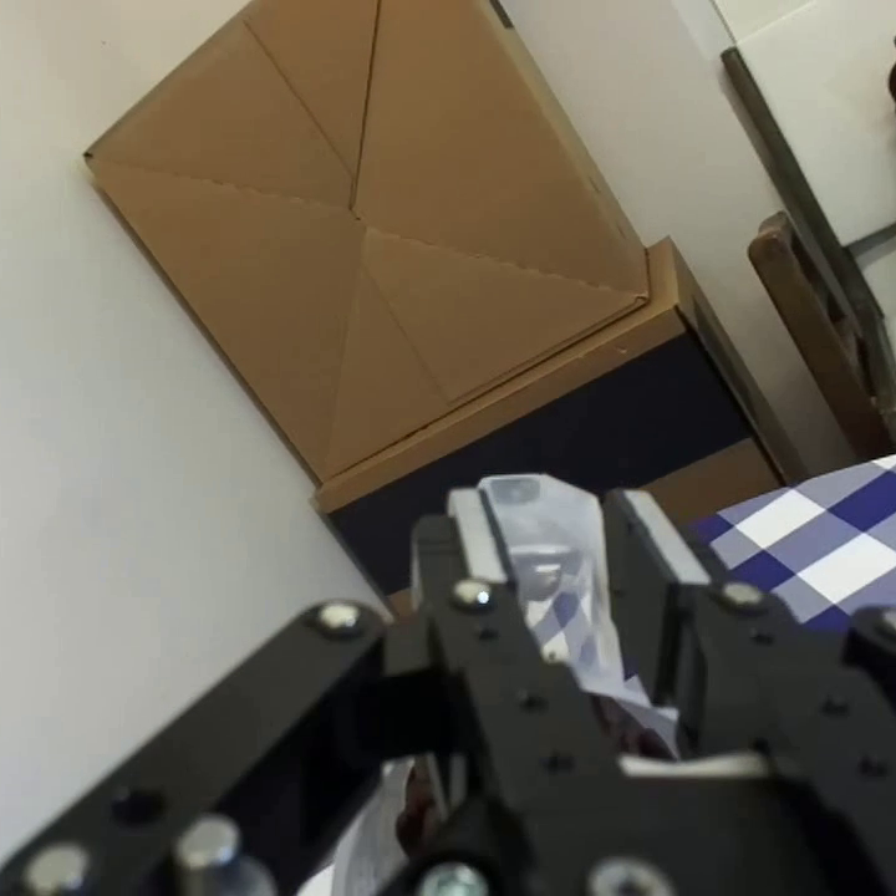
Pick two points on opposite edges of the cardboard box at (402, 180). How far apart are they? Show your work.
Real size ≈ 53.5 cm
Edges: (190, 308), (547, 94)
Size in pixels = √((547 − 190)² + (308 − 94)²) = 416 px
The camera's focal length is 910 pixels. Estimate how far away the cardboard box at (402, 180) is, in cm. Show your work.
Distance from the camera = focal length × real size / size in pixels = 910 × 53.5 / 416 = 117.0 cm
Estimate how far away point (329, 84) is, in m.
1.070
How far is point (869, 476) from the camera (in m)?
0.571
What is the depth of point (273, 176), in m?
1.133
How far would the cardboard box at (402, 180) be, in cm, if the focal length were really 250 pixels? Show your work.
Distance from the camera = focal length × real size / size in pixels = 250 × 53.5 / 416 = 32.2 cm
